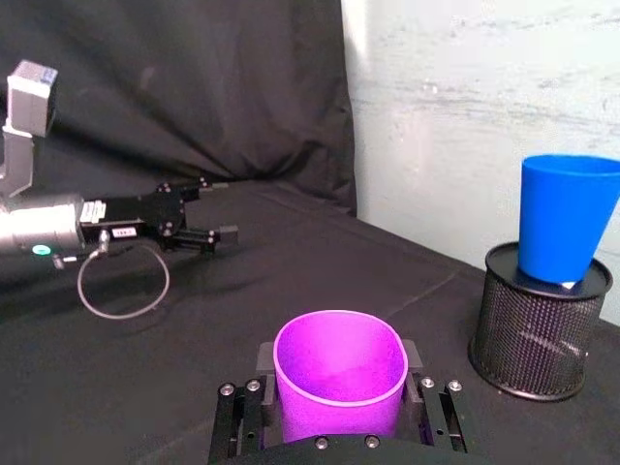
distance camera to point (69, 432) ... 11 inches.
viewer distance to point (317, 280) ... 19 inches.
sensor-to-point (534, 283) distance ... 11 inches.
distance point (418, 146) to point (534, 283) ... 25 inches.
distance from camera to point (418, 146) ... 33 inches.
